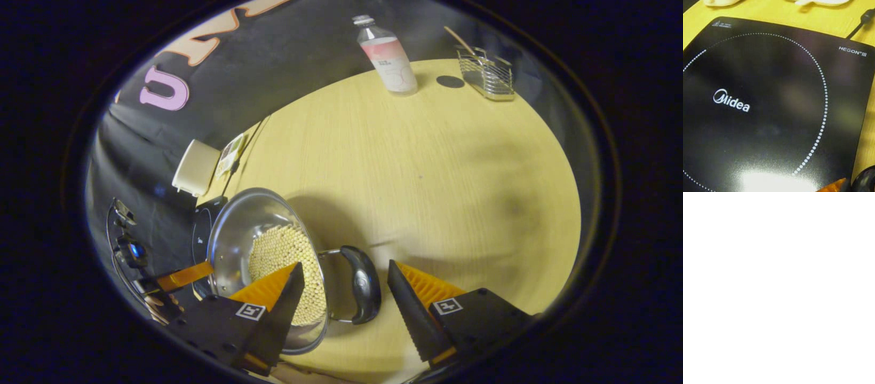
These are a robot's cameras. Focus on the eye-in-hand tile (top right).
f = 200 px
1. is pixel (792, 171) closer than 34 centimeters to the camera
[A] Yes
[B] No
A
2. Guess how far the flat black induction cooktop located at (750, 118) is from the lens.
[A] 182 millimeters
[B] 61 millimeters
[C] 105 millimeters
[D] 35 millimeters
A
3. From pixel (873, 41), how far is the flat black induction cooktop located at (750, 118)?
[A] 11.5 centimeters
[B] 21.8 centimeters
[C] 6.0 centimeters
B
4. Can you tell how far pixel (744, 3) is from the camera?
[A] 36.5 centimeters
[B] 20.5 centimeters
A
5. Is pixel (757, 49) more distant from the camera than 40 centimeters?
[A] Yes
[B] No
B
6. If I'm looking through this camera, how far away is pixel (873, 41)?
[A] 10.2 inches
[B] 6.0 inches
A
